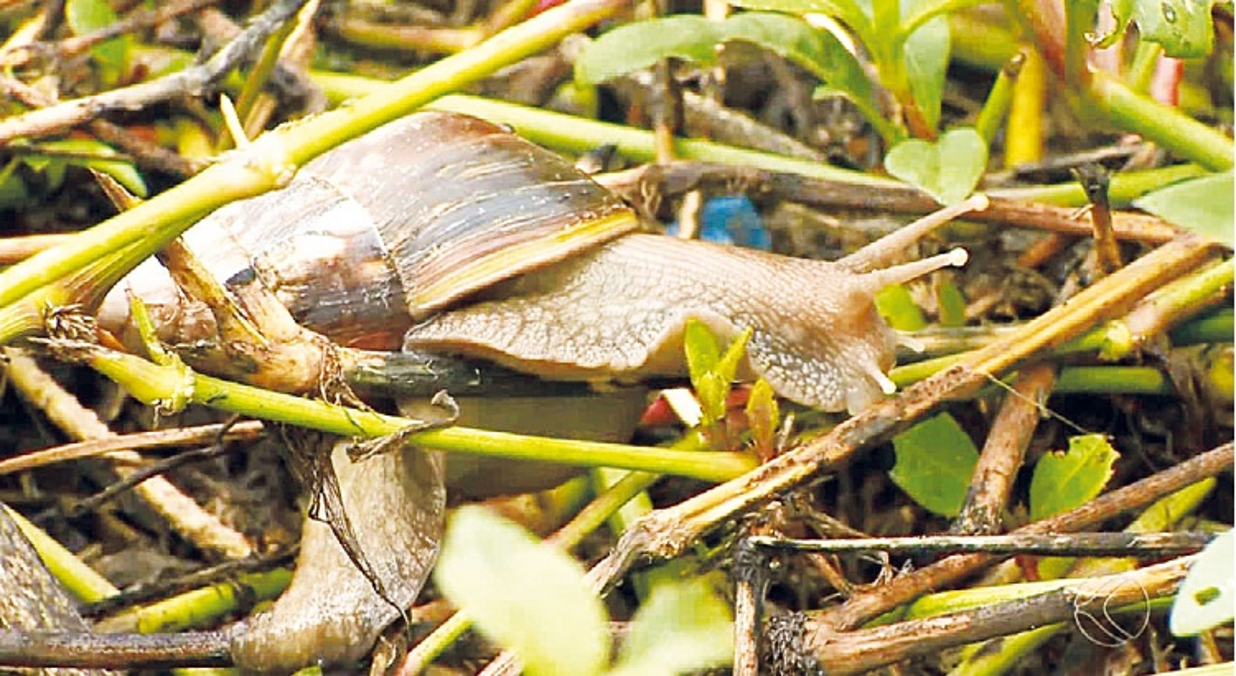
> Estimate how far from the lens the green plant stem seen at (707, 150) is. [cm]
38.1 centimeters or so.
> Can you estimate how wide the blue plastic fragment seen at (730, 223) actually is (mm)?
It's about 8 millimeters across.
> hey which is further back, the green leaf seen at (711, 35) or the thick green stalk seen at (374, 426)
The green leaf is more distant.
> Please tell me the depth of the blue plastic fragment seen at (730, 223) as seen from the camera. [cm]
38.2 centimeters, roughly.
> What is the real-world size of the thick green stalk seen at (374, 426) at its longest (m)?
Around 0.088 meters long.
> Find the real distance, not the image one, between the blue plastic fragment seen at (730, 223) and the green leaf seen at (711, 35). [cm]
~4.5 centimeters
